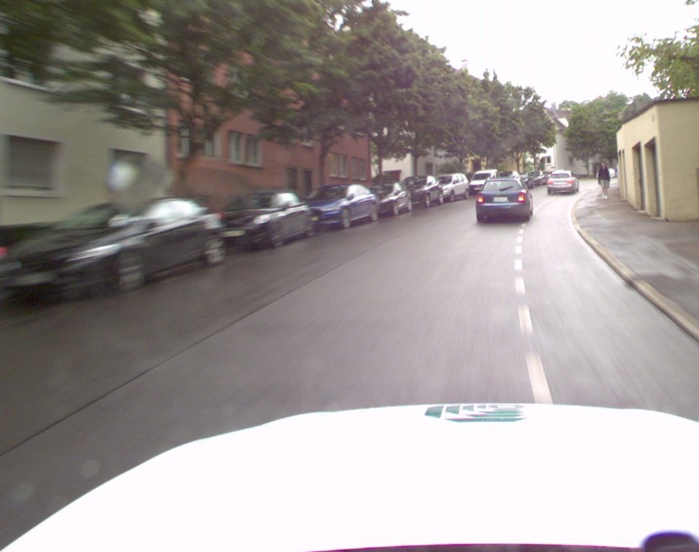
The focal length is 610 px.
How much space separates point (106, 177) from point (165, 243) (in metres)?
10.2

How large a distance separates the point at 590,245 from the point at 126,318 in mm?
8567

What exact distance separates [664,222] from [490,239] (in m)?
4.64

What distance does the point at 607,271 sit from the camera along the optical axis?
356 inches

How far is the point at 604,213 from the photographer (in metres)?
19.7

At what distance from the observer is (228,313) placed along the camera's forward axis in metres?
7.60

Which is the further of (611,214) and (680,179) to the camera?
(611,214)

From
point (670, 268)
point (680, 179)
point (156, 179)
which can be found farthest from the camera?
point (156, 179)

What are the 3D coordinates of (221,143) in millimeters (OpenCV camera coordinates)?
(-4992, -5374, 25746)

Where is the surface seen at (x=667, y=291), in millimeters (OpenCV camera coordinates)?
(3771, 224, 6796)

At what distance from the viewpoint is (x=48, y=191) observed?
60.4 ft

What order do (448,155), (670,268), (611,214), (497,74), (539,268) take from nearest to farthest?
1. (670,268)
2. (539,268)
3. (611,214)
4. (448,155)
5. (497,74)

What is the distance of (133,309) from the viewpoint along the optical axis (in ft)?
27.8

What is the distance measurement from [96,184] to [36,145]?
215 cm

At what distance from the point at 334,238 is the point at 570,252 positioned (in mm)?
7118

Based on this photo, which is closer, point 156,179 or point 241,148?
point 156,179

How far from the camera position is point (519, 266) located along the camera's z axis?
992 centimetres

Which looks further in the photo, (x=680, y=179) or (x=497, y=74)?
(x=497, y=74)

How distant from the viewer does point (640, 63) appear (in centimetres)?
2066

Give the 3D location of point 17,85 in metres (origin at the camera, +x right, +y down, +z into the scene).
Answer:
(-8.27, -4.90, 16.89)

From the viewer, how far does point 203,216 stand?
40.6 ft

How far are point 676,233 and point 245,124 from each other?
65.5 ft

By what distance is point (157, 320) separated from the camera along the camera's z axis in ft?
25.1
